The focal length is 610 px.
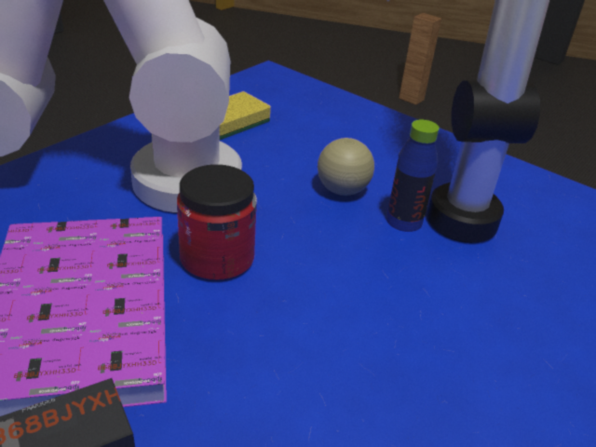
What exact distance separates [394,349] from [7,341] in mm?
346

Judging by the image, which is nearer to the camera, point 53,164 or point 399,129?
point 53,164

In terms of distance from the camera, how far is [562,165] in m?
2.167

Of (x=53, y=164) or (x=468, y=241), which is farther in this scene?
(x=53, y=164)

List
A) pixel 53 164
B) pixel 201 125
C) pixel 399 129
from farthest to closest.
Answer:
1. pixel 399 129
2. pixel 53 164
3. pixel 201 125

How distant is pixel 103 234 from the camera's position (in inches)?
25.52

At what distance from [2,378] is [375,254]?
395 millimetres

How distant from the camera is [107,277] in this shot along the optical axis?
595 millimetres

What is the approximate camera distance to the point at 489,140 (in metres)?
0.659

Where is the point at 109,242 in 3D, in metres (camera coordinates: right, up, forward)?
(-0.197, -0.020, 0.638)

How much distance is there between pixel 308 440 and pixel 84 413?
0.800 ft

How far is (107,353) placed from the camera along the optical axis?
0.521 meters

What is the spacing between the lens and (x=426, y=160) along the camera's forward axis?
0.678m

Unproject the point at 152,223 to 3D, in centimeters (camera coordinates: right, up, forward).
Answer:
(-16.0, 0.1, 67.0)

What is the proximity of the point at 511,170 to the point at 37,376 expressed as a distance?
0.667 meters

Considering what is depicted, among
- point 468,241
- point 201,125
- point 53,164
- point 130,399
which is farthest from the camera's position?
point 53,164

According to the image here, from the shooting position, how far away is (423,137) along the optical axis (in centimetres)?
66.6

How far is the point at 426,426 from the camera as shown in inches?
20.33

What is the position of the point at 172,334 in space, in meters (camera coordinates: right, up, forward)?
(-0.118, -0.105, 0.577)

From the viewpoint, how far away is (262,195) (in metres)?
0.774

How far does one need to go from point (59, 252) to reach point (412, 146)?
0.391 meters

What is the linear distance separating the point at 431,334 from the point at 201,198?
0.261 meters
